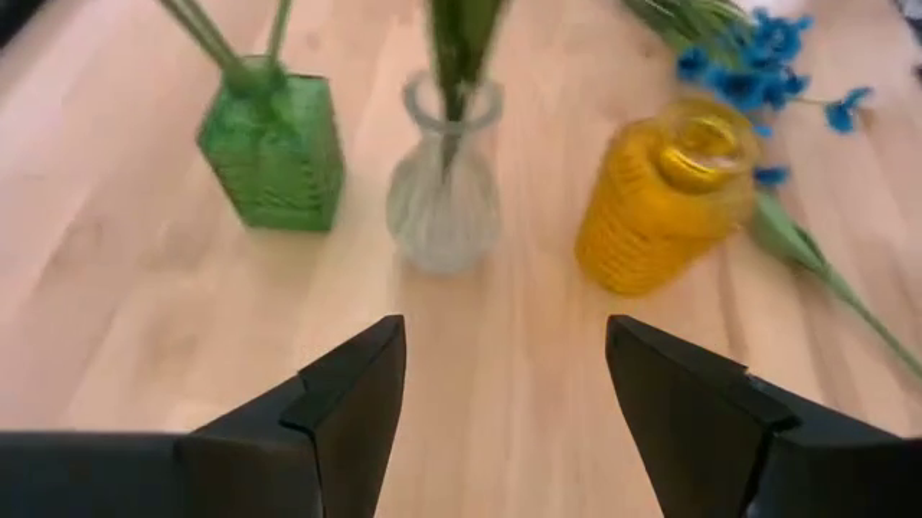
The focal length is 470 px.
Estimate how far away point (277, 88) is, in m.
0.223
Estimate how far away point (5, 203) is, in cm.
26.1
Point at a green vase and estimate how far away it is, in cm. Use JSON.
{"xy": [272, 151], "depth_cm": 21.4}
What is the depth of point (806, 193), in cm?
31.7
